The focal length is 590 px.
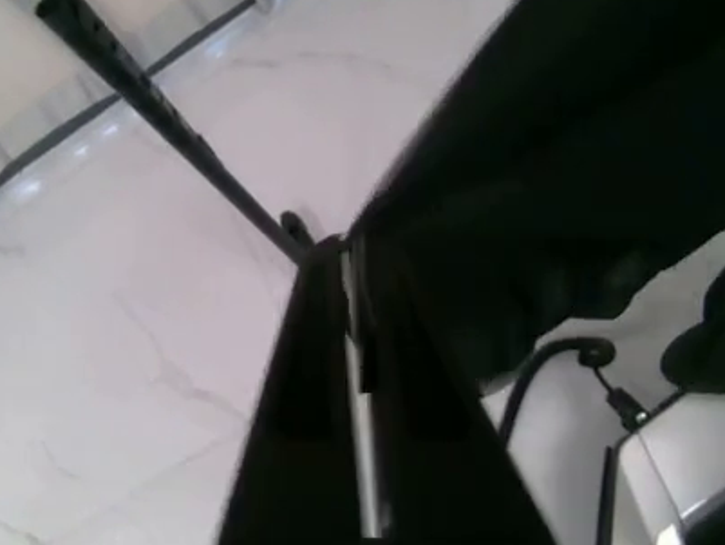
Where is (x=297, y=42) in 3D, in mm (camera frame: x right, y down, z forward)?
(-152, -533, 1358)

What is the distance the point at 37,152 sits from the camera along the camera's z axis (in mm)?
1417

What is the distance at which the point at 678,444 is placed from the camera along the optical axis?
67.0 centimetres

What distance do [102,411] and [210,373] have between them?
24.8 cm

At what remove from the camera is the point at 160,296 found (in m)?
1.203

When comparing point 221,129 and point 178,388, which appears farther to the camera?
point 221,129

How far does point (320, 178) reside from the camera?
1.210m

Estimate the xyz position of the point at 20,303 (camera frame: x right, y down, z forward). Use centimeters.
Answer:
(-79.0, 7.1, 128.8)

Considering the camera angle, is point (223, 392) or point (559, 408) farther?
point (223, 392)

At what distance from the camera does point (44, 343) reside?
4.044 ft

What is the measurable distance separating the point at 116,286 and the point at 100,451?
1.137ft

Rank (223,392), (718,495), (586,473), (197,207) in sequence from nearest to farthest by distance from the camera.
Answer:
(718,495) → (586,473) → (223,392) → (197,207)

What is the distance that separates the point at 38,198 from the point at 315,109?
73.1 centimetres

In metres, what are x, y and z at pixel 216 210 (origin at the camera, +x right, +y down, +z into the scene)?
(-0.315, -0.132, 1.243)

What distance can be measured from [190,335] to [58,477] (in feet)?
1.252

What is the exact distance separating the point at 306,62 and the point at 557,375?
851mm

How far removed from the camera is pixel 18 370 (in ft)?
4.011

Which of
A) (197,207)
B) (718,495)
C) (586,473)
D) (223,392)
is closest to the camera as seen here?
(718,495)

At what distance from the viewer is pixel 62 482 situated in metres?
1.102

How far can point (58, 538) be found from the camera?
1062 mm

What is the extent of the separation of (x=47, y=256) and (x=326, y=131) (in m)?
0.714

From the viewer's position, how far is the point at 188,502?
1.031 metres

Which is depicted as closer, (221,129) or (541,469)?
(541,469)
